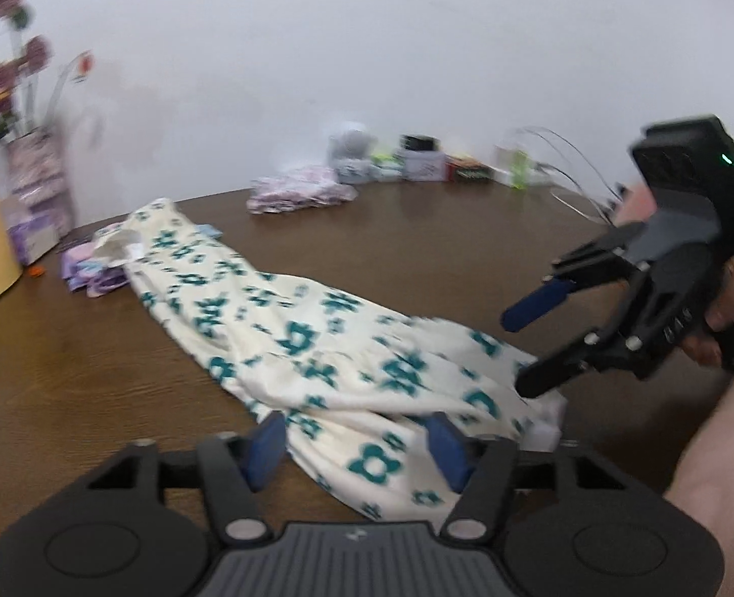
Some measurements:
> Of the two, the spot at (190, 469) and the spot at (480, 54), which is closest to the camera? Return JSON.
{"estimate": "spot at (190, 469)"}
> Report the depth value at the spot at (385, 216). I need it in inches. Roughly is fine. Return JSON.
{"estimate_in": 23}
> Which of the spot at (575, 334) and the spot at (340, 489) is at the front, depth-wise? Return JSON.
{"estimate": "spot at (340, 489)"}
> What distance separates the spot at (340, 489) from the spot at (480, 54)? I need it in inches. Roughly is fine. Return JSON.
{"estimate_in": 38}
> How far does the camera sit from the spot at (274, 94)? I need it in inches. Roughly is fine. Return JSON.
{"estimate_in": 27}
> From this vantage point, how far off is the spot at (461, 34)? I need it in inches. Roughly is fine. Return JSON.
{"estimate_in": 28}
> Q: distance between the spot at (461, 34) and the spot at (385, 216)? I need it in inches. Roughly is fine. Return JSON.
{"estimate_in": 23}
